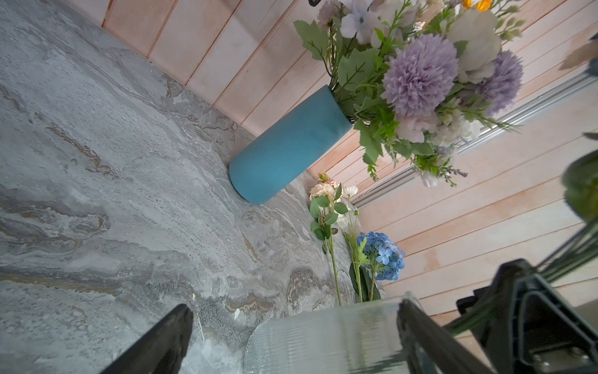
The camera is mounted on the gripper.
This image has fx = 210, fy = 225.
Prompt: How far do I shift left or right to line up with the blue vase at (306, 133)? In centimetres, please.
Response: Right 2.3 cm.

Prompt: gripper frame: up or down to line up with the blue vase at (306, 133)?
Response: Up.

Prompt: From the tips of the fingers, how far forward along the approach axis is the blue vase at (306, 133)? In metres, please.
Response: 0.249 m.

